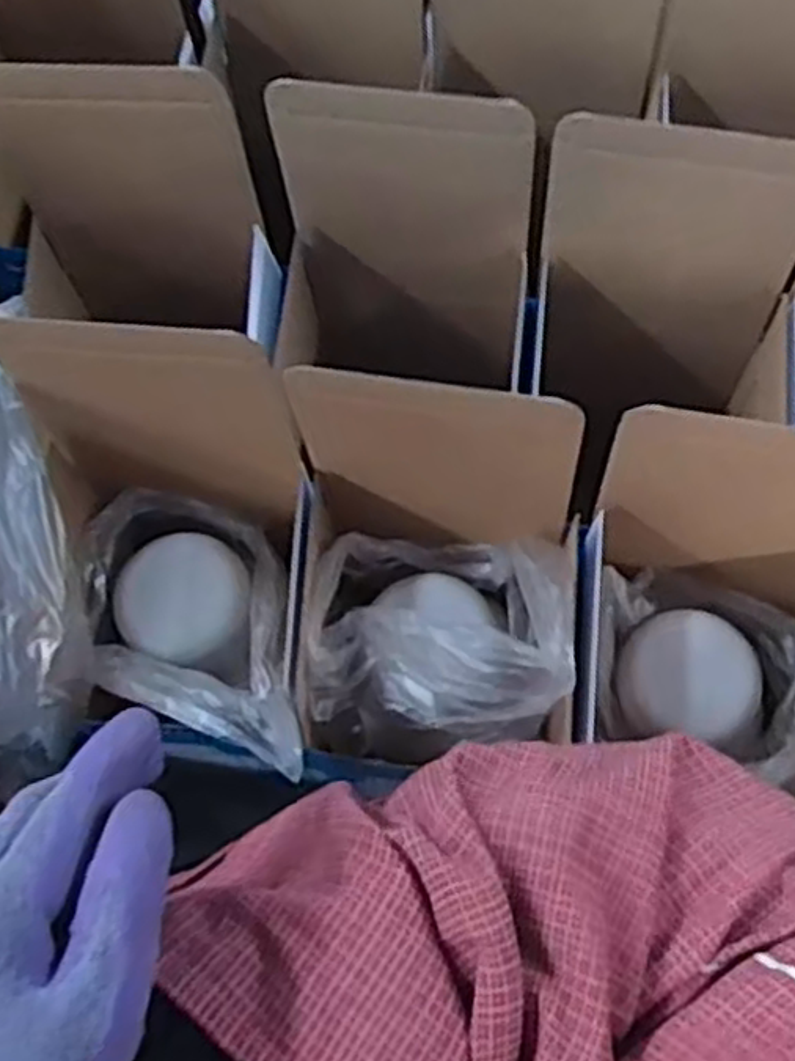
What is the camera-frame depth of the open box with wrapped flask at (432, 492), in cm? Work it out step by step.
Opposite edges: (294, 420), (582, 420)
True span parallel to the image plane ≈ 14.6 cm
Apparent span = 582 − 294 = 288 px
Focal length ≈ 1040 px
Distance from the camera = focal length × true span / apparent span = 1040 × 14.6 / 288 = 52.7 cm
